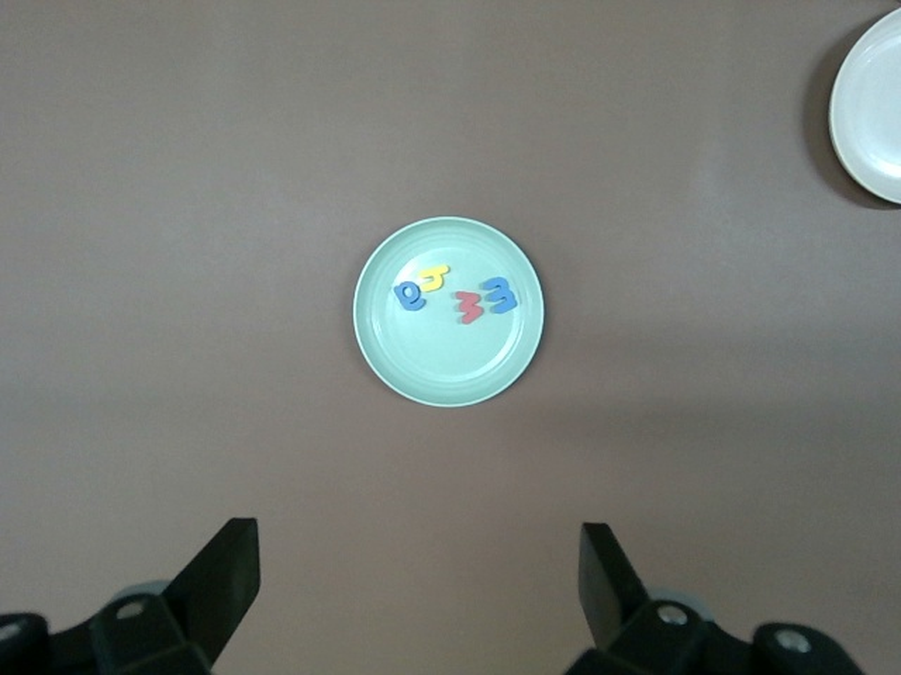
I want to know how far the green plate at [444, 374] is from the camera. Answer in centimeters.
59.4 cm
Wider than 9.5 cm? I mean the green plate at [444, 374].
yes
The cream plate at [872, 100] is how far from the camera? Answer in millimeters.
555 mm
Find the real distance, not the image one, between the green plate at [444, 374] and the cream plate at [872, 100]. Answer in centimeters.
52.3 cm
